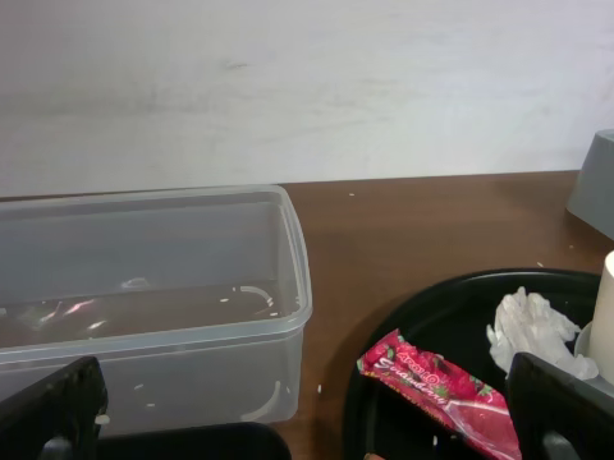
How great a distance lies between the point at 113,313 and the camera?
0.373 m

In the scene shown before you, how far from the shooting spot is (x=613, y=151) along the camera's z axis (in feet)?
1.532

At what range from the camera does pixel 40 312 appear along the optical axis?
376 mm

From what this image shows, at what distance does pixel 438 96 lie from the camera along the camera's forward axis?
586mm

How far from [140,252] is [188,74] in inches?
11.02

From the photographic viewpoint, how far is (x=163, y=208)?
1.190 feet

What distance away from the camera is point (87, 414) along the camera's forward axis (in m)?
0.089

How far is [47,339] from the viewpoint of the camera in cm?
34.7

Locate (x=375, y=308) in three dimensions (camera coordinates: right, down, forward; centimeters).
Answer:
(6.2, 7.2, 37.9)

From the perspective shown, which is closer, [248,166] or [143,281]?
[143,281]

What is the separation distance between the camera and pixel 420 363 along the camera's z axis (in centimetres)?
30.5

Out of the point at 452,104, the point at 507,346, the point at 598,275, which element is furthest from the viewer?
the point at 452,104

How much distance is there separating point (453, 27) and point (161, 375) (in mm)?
544

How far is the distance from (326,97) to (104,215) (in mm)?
341

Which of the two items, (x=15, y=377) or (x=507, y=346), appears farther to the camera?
(x=507, y=346)

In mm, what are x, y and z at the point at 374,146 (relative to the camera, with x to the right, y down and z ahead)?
(99, -124, 614)

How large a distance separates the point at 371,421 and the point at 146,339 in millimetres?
154

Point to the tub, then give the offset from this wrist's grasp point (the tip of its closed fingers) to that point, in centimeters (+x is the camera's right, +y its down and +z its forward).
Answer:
[104, 307], offset (-18.6, 3.7, 28.6)
